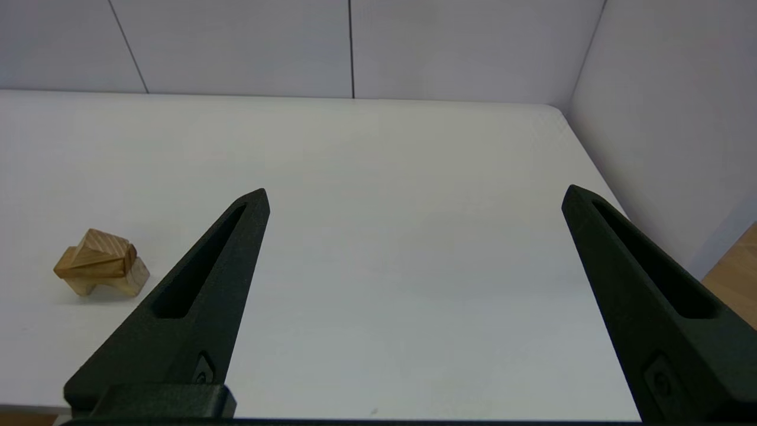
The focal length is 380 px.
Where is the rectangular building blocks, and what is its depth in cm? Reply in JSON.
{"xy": [71, 267], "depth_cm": 34.7}
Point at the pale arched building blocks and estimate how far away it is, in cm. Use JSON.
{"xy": [127, 283], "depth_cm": 36.1}
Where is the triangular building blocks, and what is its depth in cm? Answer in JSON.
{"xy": [102, 249], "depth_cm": 35.3}
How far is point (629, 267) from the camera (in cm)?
8.9
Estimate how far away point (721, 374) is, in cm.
6.5
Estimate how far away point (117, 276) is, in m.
0.353
